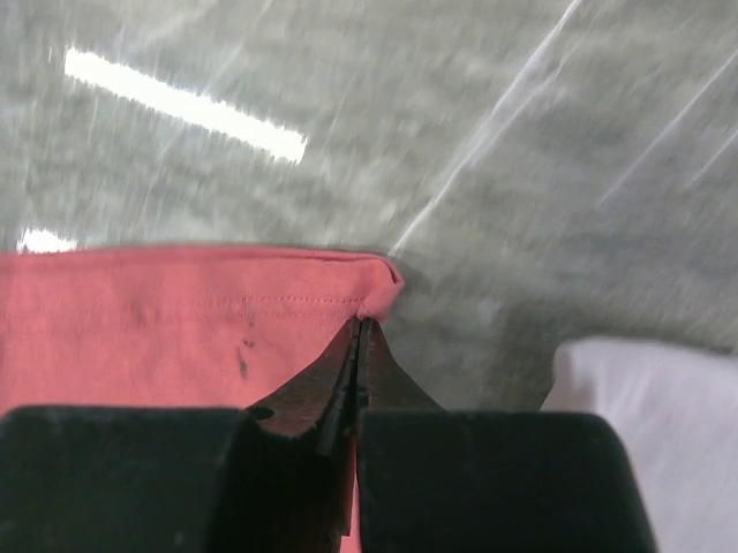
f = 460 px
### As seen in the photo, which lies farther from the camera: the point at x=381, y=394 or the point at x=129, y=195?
The point at x=129, y=195

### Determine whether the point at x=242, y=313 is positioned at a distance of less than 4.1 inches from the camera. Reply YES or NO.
NO

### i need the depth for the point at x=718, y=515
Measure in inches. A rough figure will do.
5 inches

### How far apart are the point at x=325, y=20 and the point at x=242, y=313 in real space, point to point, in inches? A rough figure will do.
4 inches

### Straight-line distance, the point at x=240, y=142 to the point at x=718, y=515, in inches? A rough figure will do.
7 inches

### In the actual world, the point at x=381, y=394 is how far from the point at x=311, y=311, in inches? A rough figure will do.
3 inches

